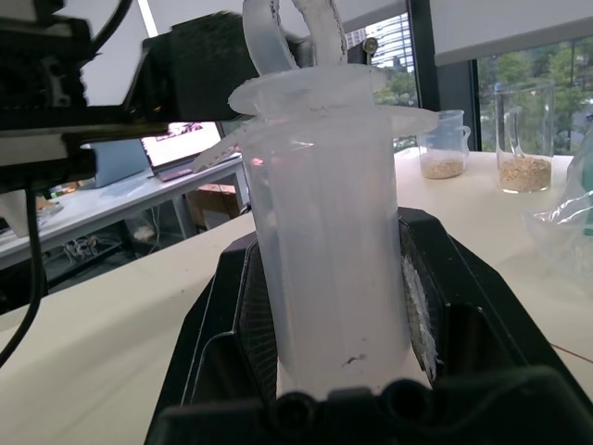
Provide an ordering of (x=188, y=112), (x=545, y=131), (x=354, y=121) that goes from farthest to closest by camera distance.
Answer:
(x=545, y=131), (x=188, y=112), (x=354, y=121)

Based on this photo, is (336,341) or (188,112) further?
(188,112)

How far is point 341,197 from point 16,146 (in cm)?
10.3

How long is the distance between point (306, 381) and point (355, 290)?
0.025 metres

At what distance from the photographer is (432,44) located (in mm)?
826

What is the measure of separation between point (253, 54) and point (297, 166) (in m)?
0.029

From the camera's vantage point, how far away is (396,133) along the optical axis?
7.9 cm

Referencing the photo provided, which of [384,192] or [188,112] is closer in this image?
[384,192]

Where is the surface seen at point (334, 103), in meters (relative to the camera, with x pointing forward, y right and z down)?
(0.074, 0.009, -0.024)

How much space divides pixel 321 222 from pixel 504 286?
35mm

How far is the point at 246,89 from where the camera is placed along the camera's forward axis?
0.077 meters

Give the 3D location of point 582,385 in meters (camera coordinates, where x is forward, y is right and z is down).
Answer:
(0.198, 0.160, 0.089)

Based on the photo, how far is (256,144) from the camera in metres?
0.075

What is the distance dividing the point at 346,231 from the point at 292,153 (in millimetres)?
19

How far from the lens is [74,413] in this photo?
24.4 cm

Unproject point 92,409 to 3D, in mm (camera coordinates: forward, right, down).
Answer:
(244, -134, 126)

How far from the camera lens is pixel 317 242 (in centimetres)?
7.4

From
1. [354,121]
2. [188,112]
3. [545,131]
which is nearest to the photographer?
[354,121]

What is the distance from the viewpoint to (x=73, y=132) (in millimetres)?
118

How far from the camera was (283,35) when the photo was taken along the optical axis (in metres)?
0.078

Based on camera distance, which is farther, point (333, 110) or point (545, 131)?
point (545, 131)

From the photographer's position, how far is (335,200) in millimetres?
72

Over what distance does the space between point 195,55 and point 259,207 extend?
0.073 metres
